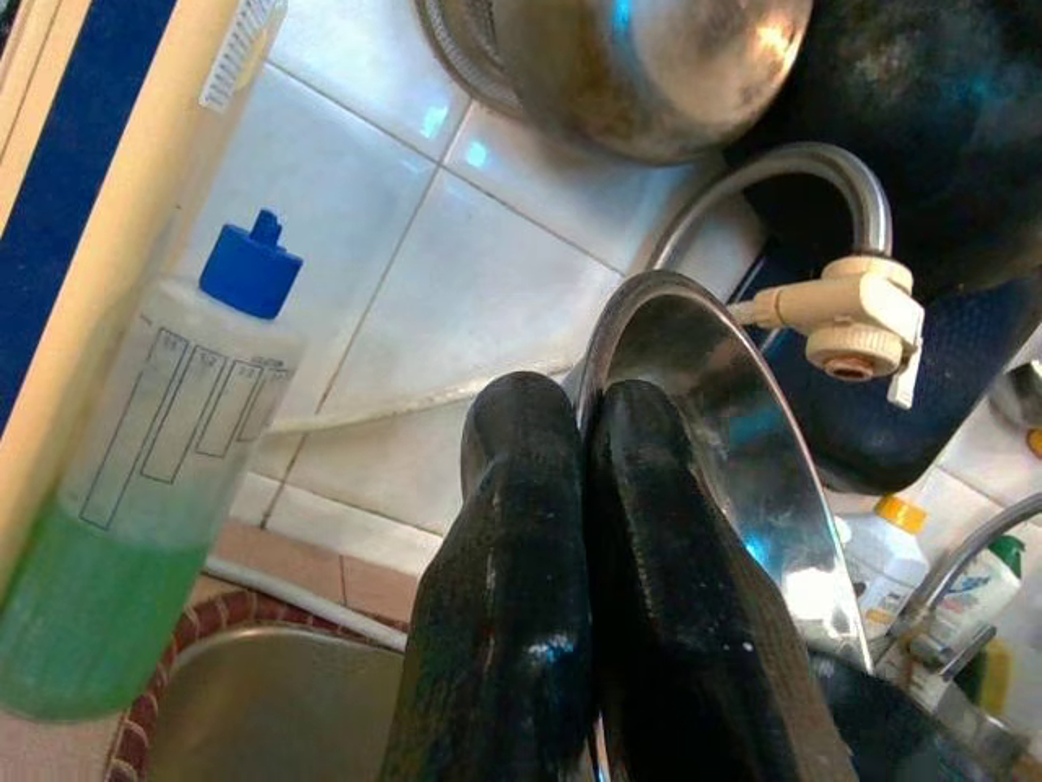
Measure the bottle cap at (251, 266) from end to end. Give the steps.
True size ≈ 3.8 cm
Opposite edges: (232, 307), (277, 216)
Size in pixels = √((277 − 232)² + (307 − 216)²) = 102 px
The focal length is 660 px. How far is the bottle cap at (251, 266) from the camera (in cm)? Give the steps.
Distance = focal length × true size ÷ size in pixels = 660 × 3.8 ÷ 102 = 24.6 cm
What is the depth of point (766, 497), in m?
0.223
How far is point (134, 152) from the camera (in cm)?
19.7
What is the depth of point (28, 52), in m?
0.180
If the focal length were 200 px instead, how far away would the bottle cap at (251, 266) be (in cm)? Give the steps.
Distance = focal length × true size ÷ size in pixels = 200 × 3.8 ÷ 102 = 7.5 cm
